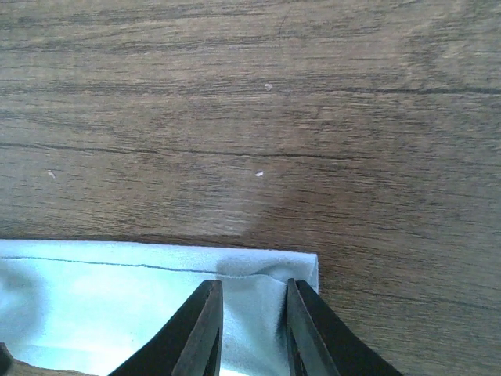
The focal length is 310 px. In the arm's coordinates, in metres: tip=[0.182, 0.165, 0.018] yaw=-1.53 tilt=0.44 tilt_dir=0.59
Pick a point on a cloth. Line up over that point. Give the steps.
Cloth: pixel (82, 303)
Spot straight below the gripper: (255, 295)
Error right in the image ≈ -0.070 m
Error up in the image ≈ -0.011 m
Image right, in the arm's axes = (cos(yaw), sin(yaw)) = (cos(-1.53), sin(-1.53)) = (0.041, -0.999)
Image up, in the arm's axes = (-sin(yaw), cos(yaw)) = (0.999, 0.041)
Move = error right × image right + error up × image up = -0.070 × (0.041, -0.999) + (-0.011) × (0.999, 0.041) = (-0.014, 0.069) m
Goal = tip + move = (0.182, 0.165) + (-0.014, 0.069) = (0.168, 0.234) m
Length of the move = √((-0.014)² + 0.069²) = 0.070 m
Lined up before the move (within 0.02 m)? 0.070 ≥ 0.02, so no
